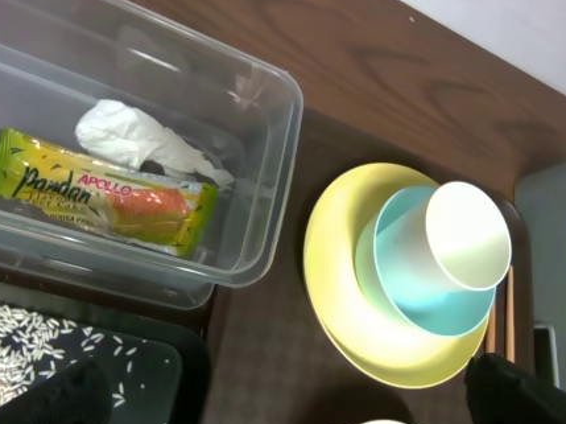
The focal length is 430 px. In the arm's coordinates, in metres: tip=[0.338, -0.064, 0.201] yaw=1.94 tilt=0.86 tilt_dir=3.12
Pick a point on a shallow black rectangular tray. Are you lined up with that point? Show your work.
Shallow black rectangular tray: pixel (161, 375)
Where the gripper would land if it went straight down: (150, 371)
Error right in the picture ≈ 0.008 m
Error up in the picture ≈ -0.002 m
Picture right, in the arm's axes = (cos(yaw), sin(yaw)) = (cos(1.94), sin(1.94)) = (-0.361, 0.933)
Picture up, in the arm's axes = (-sin(yaw), cos(yaw)) = (-0.933, -0.361)
Move = error right × picture right + error up × picture up = 0.008 × (-0.361, 0.933) + (-0.002) × (-0.933, -0.361) = (-0.001, 0.008) m
New position = tip + move = (0.338, -0.064) + (-0.001, 0.008) = (0.337, -0.056) m
Distance to move = √((-0.001)² + 0.008²) = 0.008 m
Lined up (within 0.02 m)? 0.008 < 0.02, so yes
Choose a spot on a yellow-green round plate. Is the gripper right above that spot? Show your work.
Yellow-green round plate: pixel (335, 299)
Where the gripper would land if it went straight down: (150, 371)
Error right in the picture ≈ 0.133 m
Error up in the picture ≈ 0.056 m
Picture right, in the arm's axes = (cos(yaw), sin(yaw)) = (cos(1.94), sin(1.94)) = (-0.361, 0.933)
Picture up, in the arm's axes = (-sin(yaw), cos(yaw)) = (-0.933, -0.361)
Move = error right × picture right + error up × picture up = 0.133 × (-0.361, 0.933) + 0.056 × (-0.933, -0.361) = (-0.100, 0.104) m
New position = tip + move = (0.338, -0.064) + (-0.100, 0.104) = (0.238, 0.040) m
Distance to move = √((-0.100)² + 0.104²) = 0.144 m
Lined up (within 0.02 m)? 0.144 ≥ 0.02, so no
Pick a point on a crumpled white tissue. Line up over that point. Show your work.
Crumpled white tissue: pixel (144, 136)
Where the gripper would land if it went straight down: (150, 371)
Error right in the picture ≈ -0.025 m
Error up in the picture ≈ 0.147 m
Picture right, in the arm's axes = (cos(yaw), sin(yaw)) = (cos(1.94), sin(1.94)) = (-0.361, 0.933)
Picture up, in the arm's axes = (-sin(yaw), cos(yaw)) = (-0.933, -0.361)
Move = error right × picture right + error up × picture up = -0.025 × (-0.361, 0.933) + 0.147 × (-0.933, -0.361) = (-0.128, -0.076) m
New position = tip + move = (0.338, -0.064) + (-0.128, -0.076) = (0.210, -0.140) m
Distance to move = √((-0.128)² + (-0.076)²) = 0.149 m
Lined up before moving (within 0.02 m)? 0.149 ≥ 0.02, so no
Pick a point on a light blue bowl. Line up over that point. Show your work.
Light blue bowl: pixel (408, 285)
Where the gripper would land if it went straight down: (150, 371)
Error right in the picture ≈ 0.170 m
Error up in the picture ≈ 0.063 m
Picture right, in the arm's axes = (cos(yaw), sin(yaw)) = (cos(1.94), sin(1.94)) = (-0.361, 0.933)
Picture up, in the arm's axes = (-sin(yaw), cos(yaw)) = (-0.933, -0.361)
Move = error right × picture right + error up × picture up = 0.170 × (-0.361, 0.933) + 0.063 × (-0.933, -0.361) = (-0.120, 0.136) m
New position = tip + move = (0.338, -0.064) + (-0.120, 0.136) = (0.218, 0.072) m
Distance to move = √((-0.120)² + 0.136²) = 0.181 m
Lined up before moving (within 0.02 m)? 0.181 ≥ 0.02, so no
